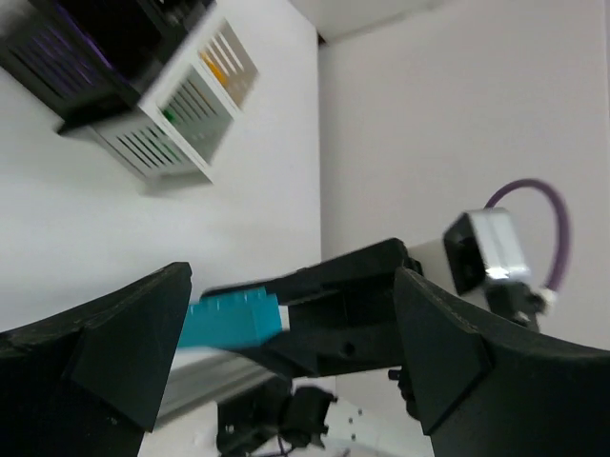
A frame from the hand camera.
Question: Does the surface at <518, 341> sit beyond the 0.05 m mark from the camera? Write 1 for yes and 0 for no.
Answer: 1

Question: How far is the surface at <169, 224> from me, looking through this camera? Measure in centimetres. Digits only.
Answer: 51.0

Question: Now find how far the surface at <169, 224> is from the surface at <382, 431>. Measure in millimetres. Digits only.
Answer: 415

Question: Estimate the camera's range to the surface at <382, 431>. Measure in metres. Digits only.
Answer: 0.524

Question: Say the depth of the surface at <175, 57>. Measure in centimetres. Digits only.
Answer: 36.8

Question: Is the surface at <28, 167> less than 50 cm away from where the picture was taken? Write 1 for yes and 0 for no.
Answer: 1

